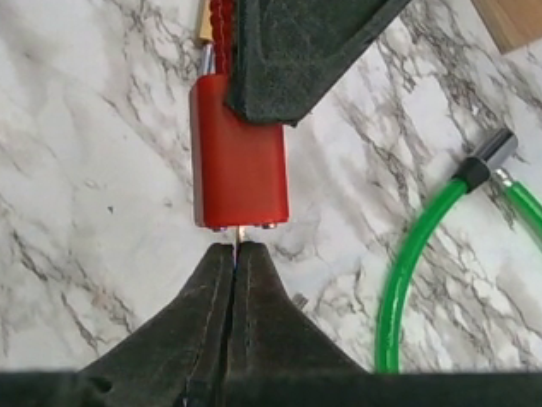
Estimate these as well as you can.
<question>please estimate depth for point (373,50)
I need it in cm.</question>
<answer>Around 47.6 cm</answer>
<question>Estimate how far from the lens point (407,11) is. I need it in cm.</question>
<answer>Around 50.0 cm</answer>
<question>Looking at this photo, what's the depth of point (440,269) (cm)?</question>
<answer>Around 45.0 cm</answer>
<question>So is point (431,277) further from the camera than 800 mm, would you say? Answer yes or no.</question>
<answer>No</answer>
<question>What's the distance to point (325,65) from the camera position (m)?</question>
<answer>Around 0.128 m</answer>
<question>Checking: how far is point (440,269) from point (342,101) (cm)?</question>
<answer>Around 12.9 cm</answer>
